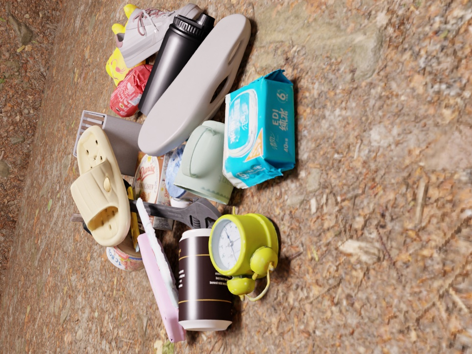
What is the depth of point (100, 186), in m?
0.80
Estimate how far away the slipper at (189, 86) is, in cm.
73.7
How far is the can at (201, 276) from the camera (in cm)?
61.7
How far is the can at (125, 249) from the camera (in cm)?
86.0
